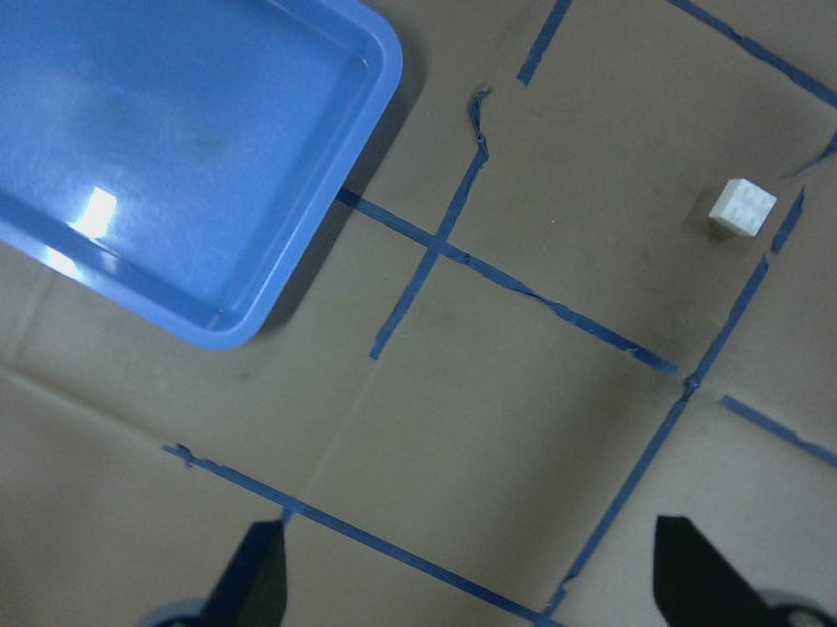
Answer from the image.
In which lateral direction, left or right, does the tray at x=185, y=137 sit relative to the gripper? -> Left!
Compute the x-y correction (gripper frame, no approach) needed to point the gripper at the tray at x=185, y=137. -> It's 185 millimetres to the left and 160 millimetres up.
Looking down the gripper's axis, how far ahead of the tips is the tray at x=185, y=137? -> Looks like 297 millimetres.
